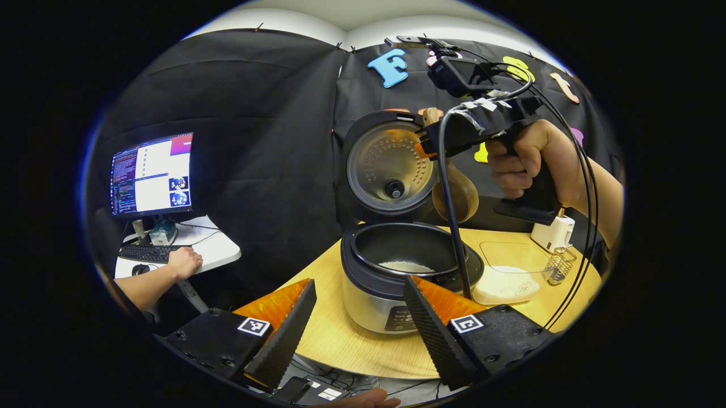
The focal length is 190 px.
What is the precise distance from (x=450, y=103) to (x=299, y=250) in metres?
1.098

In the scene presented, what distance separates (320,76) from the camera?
73.0 centimetres

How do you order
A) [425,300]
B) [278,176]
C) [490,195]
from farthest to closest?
[278,176] > [490,195] > [425,300]

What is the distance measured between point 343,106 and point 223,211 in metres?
0.849

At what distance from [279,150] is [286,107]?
9.82 inches

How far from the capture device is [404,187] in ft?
1.092

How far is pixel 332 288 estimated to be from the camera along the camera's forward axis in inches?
12.20

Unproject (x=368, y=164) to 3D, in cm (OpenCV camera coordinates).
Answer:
(1.1, -8.1, 30.5)

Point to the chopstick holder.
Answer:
[561,266]

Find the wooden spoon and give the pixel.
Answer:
[454,192]

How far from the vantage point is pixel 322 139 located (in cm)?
83.7

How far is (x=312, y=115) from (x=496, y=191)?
0.938 metres

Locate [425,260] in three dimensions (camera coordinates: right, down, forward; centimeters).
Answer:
(11.9, 11.7, 31.2)

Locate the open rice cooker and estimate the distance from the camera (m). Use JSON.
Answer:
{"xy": [397, 277], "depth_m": 0.183}

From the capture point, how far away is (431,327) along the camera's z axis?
71 millimetres

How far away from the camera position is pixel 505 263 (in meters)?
0.353

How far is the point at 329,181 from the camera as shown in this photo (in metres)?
0.900

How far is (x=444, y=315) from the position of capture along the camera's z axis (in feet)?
0.248

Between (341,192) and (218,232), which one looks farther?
(218,232)

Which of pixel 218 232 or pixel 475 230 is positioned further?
pixel 475 230
